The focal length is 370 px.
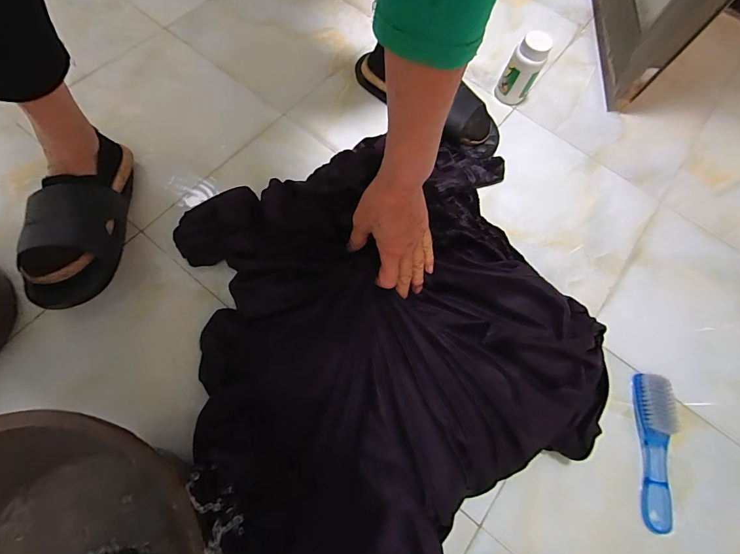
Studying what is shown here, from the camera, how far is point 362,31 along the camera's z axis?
0.699 meters

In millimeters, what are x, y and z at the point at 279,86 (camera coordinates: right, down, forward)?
(-165, -344, 660)

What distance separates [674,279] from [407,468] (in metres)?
0.504

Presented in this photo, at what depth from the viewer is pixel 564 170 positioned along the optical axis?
0.651 metres

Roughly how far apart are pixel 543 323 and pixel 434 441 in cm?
19.3

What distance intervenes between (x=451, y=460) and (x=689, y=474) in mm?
334

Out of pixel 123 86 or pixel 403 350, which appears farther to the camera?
pixel 123 86

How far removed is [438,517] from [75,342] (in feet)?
1.565

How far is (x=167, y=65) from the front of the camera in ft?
2.113

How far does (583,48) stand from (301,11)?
57.3 centimetres

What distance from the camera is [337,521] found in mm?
368

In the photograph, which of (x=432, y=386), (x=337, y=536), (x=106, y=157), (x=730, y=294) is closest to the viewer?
(x=337, y=536)

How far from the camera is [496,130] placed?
648 mm

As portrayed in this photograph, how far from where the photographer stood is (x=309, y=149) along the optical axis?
24.48 inches

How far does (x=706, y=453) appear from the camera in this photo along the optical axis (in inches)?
19.77

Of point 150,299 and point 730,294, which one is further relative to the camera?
point 730,294

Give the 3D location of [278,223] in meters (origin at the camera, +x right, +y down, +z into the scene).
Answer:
(-0.112, -0.066, 0.452)

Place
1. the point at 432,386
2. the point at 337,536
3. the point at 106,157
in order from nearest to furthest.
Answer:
the point at 337,536 < the point at 432,386 < the point at 106,157

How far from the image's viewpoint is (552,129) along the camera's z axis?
68.0 centimetres

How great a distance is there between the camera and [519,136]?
65.7 cm

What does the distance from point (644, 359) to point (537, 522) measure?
0.332 metres

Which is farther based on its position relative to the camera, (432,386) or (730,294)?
(730,294)

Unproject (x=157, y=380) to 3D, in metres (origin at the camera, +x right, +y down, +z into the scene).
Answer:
(-0.269, 0.131, 0.468)
